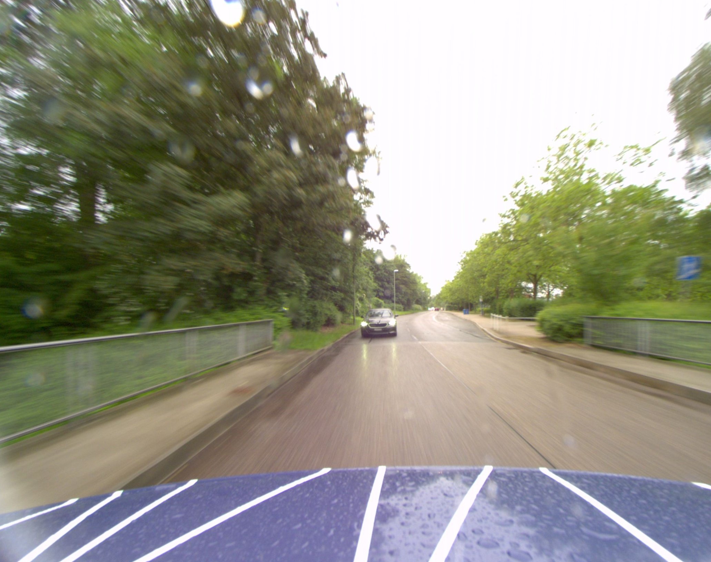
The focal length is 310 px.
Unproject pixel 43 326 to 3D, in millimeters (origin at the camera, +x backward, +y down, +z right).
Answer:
(-12064, 1669, -10963)

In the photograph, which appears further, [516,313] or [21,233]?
[516,313]

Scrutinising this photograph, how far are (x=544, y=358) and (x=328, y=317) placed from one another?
11970 millimetres

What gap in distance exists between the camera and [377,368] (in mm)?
9289

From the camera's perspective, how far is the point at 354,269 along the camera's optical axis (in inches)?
1023

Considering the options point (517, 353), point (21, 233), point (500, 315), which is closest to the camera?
point (517, 353)

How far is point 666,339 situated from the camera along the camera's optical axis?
7214mm

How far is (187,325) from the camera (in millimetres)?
10386

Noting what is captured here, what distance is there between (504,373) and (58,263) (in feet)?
61.1

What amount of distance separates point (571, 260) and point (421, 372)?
19.7 feet

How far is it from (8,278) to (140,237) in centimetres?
809

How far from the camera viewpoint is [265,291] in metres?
13.1

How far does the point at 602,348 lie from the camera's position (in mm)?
8816

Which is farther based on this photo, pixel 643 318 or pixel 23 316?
pixel 23 316

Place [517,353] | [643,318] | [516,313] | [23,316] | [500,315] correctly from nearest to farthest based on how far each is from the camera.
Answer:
1. [643,318]
2. [517,353]
3. [23,316]
4. [516,313]
5. [500,315]

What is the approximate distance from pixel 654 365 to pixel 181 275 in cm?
1178

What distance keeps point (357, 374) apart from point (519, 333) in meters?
15.4

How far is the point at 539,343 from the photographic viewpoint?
1334cm

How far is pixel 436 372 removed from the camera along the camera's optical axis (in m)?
8.27

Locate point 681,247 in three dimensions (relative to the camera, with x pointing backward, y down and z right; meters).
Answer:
(-11.88, -1.40, 13.31)

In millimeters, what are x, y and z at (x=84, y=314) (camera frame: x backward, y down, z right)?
(-13773, 1401, -10939)

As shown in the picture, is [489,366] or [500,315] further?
[500,315]

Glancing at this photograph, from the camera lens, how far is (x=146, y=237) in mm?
7860
